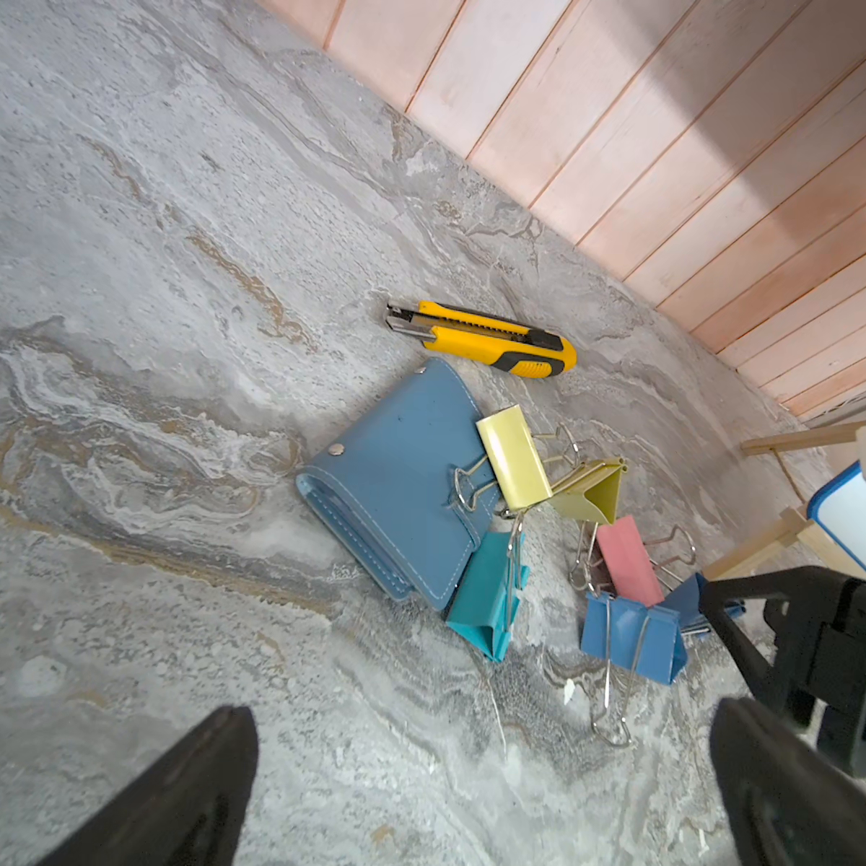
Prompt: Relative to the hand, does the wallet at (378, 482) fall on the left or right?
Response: Left

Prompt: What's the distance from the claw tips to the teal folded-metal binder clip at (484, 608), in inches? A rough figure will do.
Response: 5 inches

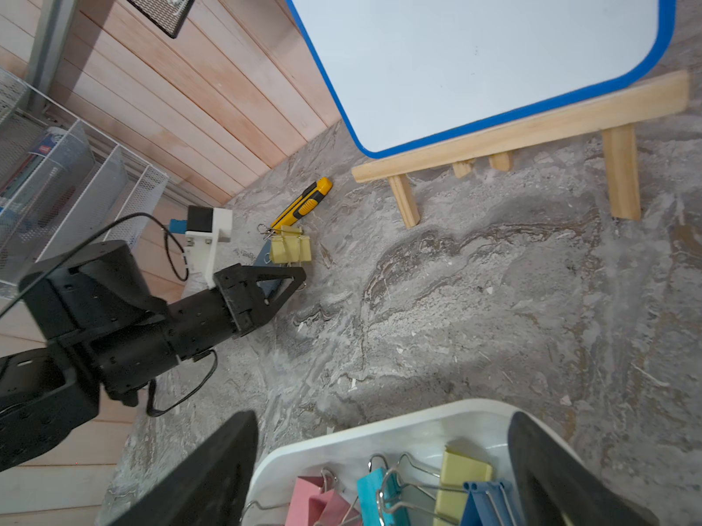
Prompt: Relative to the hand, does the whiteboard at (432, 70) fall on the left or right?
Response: Right

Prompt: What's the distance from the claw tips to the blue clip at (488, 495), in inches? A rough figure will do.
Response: 4 inches

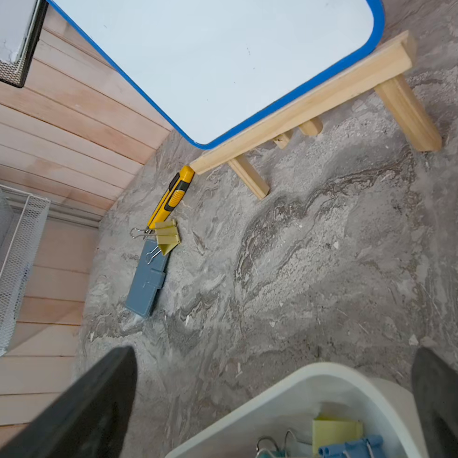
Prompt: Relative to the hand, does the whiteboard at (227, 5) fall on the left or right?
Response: Left

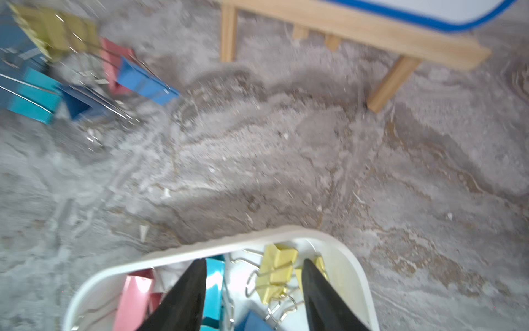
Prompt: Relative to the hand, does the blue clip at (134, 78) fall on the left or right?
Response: Left

